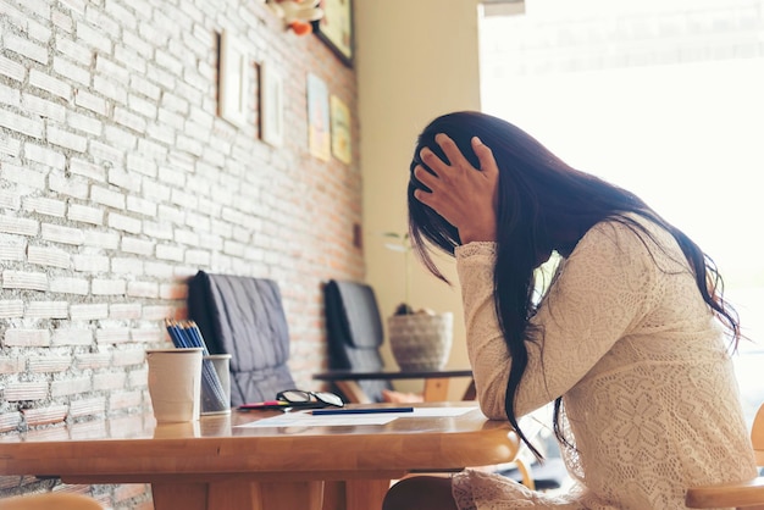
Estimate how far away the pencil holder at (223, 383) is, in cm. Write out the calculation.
Opposite edges: (216, 354), (216, 415)
Real span ≈ 11.8 cm
Span in pixels = 415 - 354 = 61 px
Focal length ≈ 900 px
Depth = focal length · real span / span in pixels = 900 · 11.8 / 61 = 174.1 cm
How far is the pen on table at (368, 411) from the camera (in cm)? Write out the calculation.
Opposite edges: (310, 412), (414, 410)
Real span ≈ 19.2 cm
Span in pixels = √((414 - 310)² + (412 - 410)²) = 104 px
Depth = focal length · real span / span in pixels = 900 · 19.2 / 104 = 166.2 cm
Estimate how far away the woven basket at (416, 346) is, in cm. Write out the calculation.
Opposite edges: (388, 341), (453, 341)
Real span ≈ 26.8 cm
Span in pixels = 453 - 388 = 65 px
Depth = focal length · real span / span in pixels = 900 · 26.8 / 65 = 371.1 cm
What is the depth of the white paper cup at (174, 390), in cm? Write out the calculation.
Opposite edges: (174, 348), (174, 423)
Real span ≈ 13.3 cm
Span in pixels = 423 - 348 = 75 px
Depth = focal length · real span / span in pixels = 900 · 13.3 / 75 = 159.6 cm
